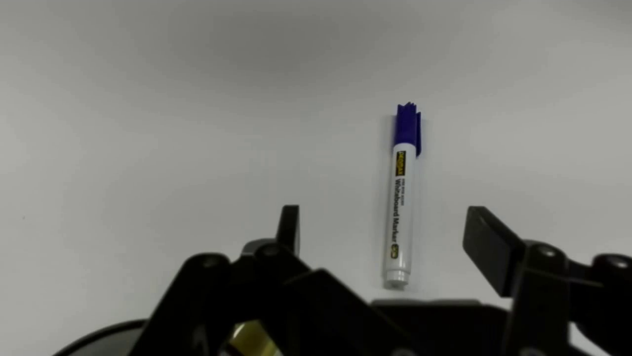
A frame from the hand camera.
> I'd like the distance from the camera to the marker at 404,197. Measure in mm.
242 millimetres.
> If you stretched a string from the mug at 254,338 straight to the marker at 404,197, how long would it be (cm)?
14.3 centimetres.
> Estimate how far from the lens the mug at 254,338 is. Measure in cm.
13.4 centimetres.
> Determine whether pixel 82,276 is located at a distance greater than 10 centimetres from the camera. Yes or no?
Yes.
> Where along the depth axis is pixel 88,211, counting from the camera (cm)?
23.5 centimetres.
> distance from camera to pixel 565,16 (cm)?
33.5 centimetres.
